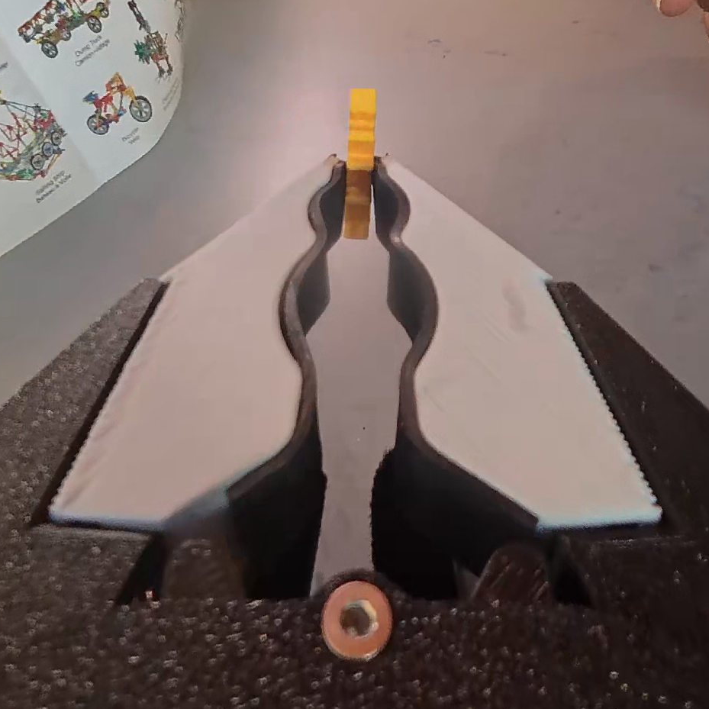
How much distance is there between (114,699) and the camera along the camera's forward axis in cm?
5.4

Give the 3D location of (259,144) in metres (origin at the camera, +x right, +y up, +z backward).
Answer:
(-0.049, 0.109, -0.300)

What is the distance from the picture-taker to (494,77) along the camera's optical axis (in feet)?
1.011

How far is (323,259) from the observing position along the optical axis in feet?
0.338

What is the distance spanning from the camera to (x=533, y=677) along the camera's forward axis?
55mm

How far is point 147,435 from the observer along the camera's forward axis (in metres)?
0.076

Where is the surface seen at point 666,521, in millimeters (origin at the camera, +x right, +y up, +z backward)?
(33, -16, -68)

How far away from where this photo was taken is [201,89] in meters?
0.330

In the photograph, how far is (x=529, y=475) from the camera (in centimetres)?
7.2

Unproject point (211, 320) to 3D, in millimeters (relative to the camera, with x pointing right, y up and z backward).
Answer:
(-21, 6, -90)

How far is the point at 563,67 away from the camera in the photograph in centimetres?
30.7

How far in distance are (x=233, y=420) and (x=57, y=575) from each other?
0.075ft

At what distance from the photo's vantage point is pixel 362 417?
21.9cm
